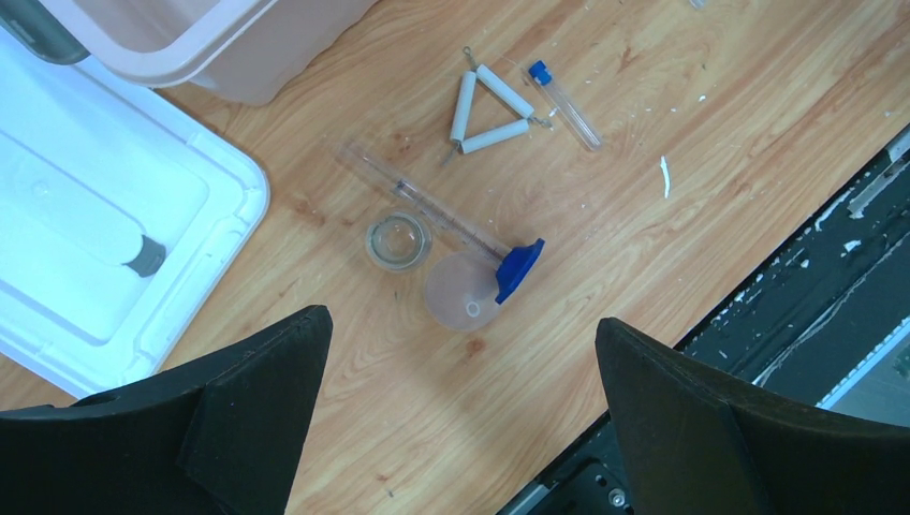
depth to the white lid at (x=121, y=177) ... 0.35 meters
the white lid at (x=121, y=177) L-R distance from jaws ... left: 0.26 meters
